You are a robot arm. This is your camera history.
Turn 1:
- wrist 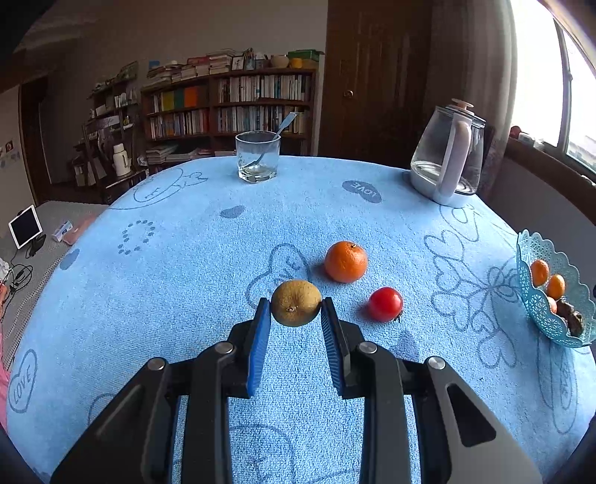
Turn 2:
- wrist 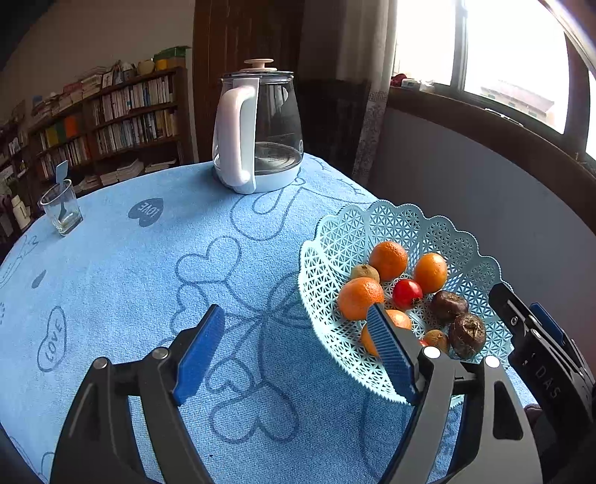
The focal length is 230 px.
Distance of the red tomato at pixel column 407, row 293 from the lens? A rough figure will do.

18 centimetres.

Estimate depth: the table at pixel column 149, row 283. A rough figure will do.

The camera is 20 centimetres from the table at pixel column 149, row 283.

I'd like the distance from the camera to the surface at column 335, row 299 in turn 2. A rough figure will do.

About 20 centimetres from the camera.

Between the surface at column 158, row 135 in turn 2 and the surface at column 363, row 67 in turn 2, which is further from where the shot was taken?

The surface at column 158, row 135 in turn 2.

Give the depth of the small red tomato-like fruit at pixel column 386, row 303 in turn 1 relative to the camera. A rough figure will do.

17 centimetres, roughly.

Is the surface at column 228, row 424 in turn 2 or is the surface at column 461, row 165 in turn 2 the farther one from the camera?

Probably the surface at column 461, row 165 in turn 2.

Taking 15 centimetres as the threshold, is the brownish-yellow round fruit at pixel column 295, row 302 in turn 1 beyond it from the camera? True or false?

false

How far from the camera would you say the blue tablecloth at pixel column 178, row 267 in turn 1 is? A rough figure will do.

It's about 20 centimetres away.

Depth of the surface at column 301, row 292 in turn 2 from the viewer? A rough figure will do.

Roughly 15 centimetres.

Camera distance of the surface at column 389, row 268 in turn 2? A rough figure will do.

I'd say 21 centimetres.

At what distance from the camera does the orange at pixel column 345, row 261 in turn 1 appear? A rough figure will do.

19 centimetres.

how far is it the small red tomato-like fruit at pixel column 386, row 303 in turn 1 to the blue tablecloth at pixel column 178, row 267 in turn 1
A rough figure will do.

Around 19 centimetres, point to point.

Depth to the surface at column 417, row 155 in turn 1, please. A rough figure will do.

I'd estimate 40 centimetres.

